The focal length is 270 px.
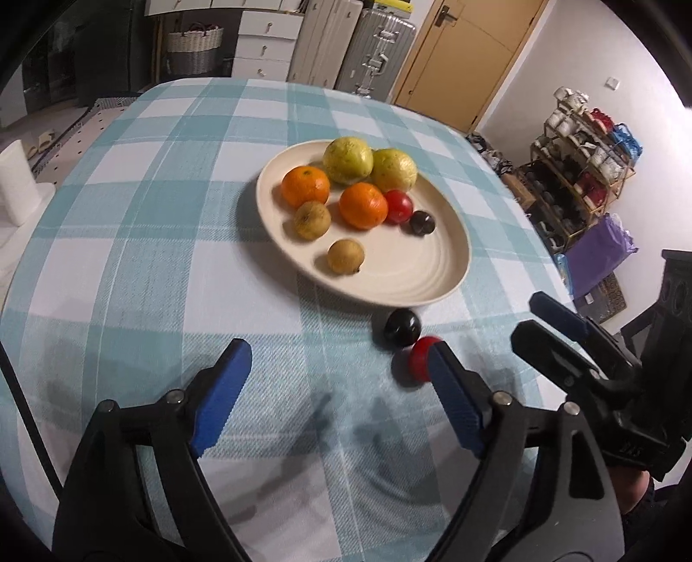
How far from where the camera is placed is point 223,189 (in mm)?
215

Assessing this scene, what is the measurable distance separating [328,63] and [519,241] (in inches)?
60.08

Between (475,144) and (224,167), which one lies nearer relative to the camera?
(224,167)

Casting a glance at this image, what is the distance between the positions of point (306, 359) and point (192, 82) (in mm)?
514

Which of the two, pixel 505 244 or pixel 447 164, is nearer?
pixel 505 244

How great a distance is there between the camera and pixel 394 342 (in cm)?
16.9

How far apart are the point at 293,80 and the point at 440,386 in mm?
1744

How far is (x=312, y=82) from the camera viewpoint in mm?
1332

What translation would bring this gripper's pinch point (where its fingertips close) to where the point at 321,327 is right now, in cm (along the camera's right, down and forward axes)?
(-1.1, 0.3, 4.2)

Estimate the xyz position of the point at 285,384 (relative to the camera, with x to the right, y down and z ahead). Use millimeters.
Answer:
(-31, 66, 144)

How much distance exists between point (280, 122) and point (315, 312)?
0.895 feet

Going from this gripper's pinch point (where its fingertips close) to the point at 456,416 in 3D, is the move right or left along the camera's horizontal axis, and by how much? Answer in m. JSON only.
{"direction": "right", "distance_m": 0.043}

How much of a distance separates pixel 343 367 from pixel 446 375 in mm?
81

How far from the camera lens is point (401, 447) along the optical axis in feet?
0.455

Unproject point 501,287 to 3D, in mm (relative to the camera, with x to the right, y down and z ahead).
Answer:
(181, 18, 257)

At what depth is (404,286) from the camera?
20.7 cm

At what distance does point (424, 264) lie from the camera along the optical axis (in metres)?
0.230

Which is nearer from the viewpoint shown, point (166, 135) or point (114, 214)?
point (114, 214)

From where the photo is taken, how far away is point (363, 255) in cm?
18.6

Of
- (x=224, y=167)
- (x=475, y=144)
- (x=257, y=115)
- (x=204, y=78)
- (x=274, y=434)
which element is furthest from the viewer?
(x=475, y=144)

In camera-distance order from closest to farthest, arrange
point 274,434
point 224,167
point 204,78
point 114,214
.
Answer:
point 274,434 → point 114,214 → point 224,167 → point 204,78

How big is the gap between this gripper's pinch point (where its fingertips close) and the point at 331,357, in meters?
0.038

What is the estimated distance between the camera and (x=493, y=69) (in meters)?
1.595

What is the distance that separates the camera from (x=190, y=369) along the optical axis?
5.11 inches

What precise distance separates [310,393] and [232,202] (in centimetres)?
16.3

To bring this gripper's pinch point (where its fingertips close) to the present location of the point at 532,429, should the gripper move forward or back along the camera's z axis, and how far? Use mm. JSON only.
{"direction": "back", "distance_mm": 74}

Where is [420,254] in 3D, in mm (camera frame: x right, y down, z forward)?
(75, -15, 236)
